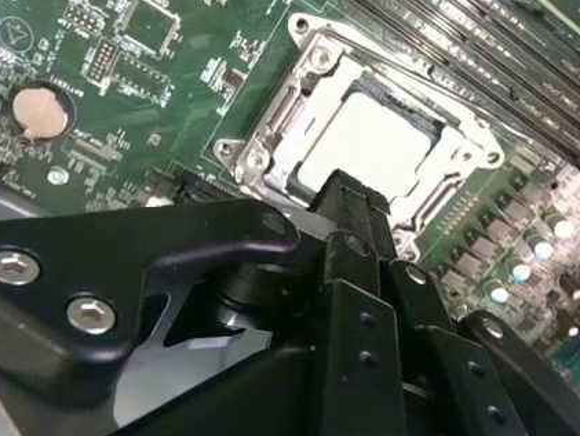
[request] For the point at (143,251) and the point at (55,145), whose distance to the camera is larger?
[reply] point at (55,145)
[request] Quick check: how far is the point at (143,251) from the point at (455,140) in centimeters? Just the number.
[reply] 15.8
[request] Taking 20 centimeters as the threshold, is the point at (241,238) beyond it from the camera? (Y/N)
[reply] N.
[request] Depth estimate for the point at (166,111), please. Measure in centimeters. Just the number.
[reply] 21.7
